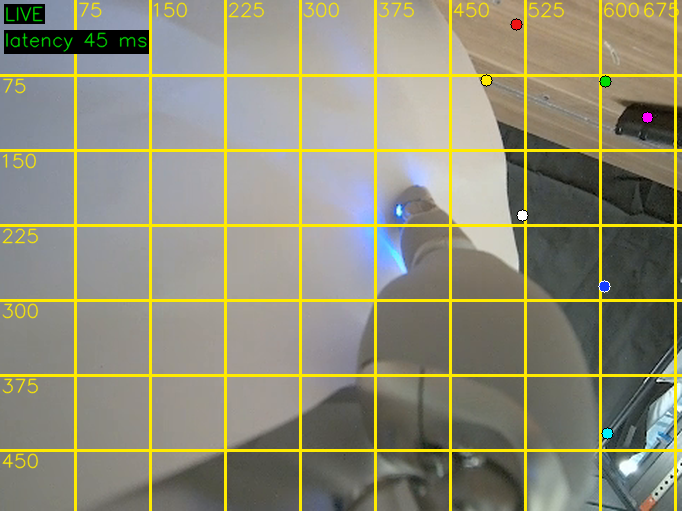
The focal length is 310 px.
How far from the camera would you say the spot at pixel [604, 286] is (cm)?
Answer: About 85.1 centimetres
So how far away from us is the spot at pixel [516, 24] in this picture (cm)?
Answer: About 23.4 centimetres
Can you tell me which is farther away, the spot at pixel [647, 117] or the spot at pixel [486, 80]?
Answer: The spot at pixel [486, 80]
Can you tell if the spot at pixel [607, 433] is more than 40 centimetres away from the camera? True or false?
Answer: True
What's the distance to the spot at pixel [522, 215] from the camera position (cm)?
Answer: About 82.3 centimetres
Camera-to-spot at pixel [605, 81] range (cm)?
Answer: About 26.9 centimetres
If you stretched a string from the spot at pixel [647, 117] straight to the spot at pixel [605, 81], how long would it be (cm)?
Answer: About 5.8 centimetres
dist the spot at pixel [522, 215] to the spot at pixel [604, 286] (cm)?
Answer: About 32.2 centimetres
